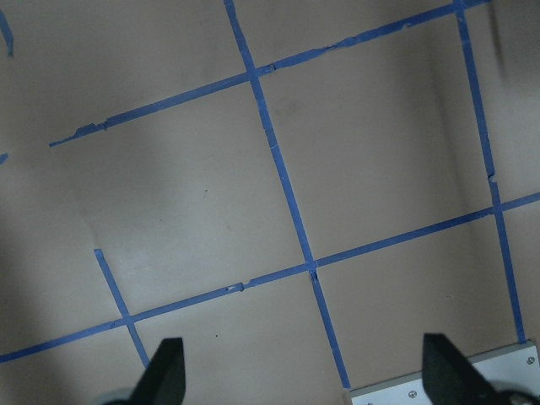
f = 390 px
Question: Work out how far point 129,13 is from the camera's viewpoint. Measure in millimeters. Roughly is fine.
Answer: That's 424 mm.

Question: Estimate how far from the lens point 527,227 is. Measure in millimeters. Roughly is fine.
Answer: About 480 mm from the camera.

Question: Checking: how far is point 325,385 from my camera right now, in millimeters? Roughly is fine.
Answer: Its depth is about 524 mm.

Question: How far away does point 24,365 sit from the point where this was shot, in millimeters? Roughly is fine.
Answer: That's 514 mm.

Question: Is point 234,137 in excess of 800 mm from the lens?
Answer: no

